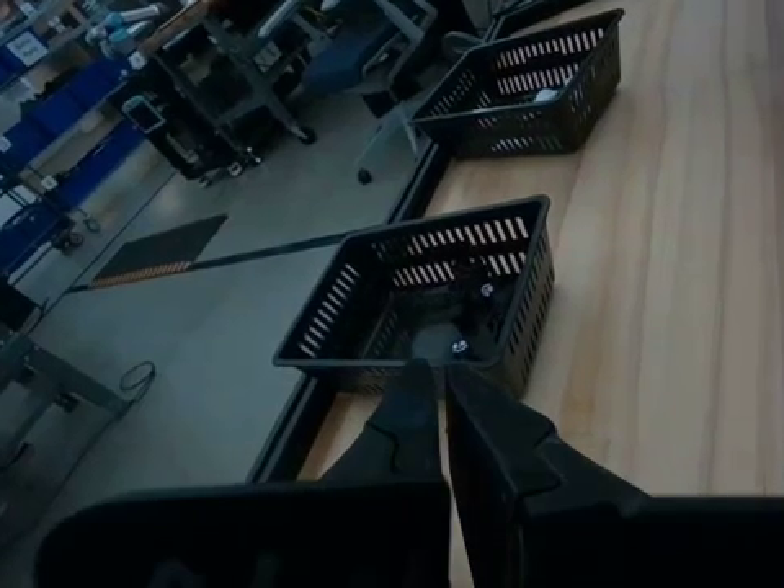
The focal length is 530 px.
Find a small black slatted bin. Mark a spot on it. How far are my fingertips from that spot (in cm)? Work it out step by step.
Where the fingertips would meet: pixel (467, 391), depth ≈ 11.0 cm
Small black slatted bin: pixel (482, 116), depth ≈ 40.7 cm
Forward = object depth − fingertip depth = 40.7 − 11.0 = 29.7 cm
Right of the fingertips ≈ 3.9 cm
Down from the fingertips ≈ -15.9 cm
Straight-line distance = √(forward² + right² + down²) = √(29.7² + 3.9² + (-15.9)²) = 33.9 cm
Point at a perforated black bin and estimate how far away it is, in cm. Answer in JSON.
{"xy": [435, 283], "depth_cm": 36.2}
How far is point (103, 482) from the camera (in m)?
2.011
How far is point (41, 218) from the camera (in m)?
4.539
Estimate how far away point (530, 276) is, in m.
0.260
